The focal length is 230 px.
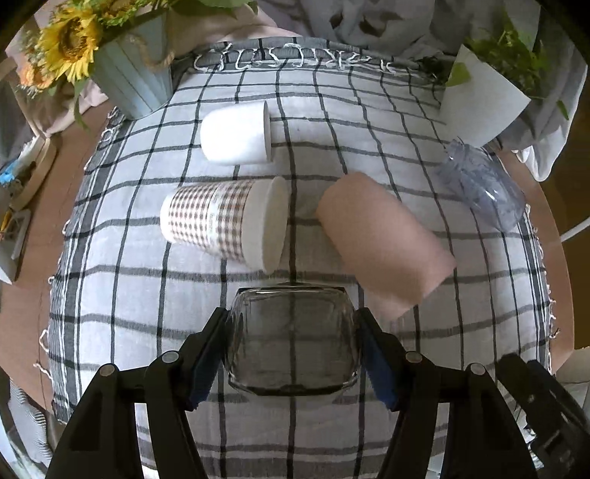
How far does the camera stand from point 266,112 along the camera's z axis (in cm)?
20.2

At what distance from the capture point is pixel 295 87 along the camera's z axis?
1.019 ft

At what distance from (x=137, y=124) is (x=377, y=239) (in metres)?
0.377

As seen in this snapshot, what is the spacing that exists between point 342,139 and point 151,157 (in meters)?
0.242

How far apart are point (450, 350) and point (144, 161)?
41.1cm

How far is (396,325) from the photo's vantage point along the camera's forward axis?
185mm

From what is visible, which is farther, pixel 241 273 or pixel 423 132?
pixel 423 132

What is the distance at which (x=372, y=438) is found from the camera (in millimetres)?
141

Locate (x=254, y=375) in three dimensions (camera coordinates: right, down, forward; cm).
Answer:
(-1.7, 5.5, 8.3)

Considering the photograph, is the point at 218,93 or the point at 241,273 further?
the point at 218,93

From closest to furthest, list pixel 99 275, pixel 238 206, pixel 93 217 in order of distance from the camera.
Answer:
pixel 238 206
pixel 99 275
pixel 93 217

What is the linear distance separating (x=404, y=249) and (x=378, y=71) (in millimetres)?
396

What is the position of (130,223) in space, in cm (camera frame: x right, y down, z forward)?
(-17.9, -2.0, 20.9)

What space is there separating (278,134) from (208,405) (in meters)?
0.295

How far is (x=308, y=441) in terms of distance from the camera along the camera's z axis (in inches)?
5.56

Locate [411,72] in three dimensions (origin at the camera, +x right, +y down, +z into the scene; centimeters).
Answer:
(23.5, -34.1, 34.0)

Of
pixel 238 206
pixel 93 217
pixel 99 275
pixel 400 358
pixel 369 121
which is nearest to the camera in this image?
pixel 400 358

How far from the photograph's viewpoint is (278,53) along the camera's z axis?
32.3cm

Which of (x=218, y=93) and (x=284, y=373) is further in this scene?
(x=218, y=93)

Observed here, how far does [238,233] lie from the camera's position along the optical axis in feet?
0.487

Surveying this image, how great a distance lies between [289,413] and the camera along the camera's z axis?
5.99 inches

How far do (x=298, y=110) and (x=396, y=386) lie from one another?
317mm

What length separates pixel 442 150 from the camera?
28.0cm
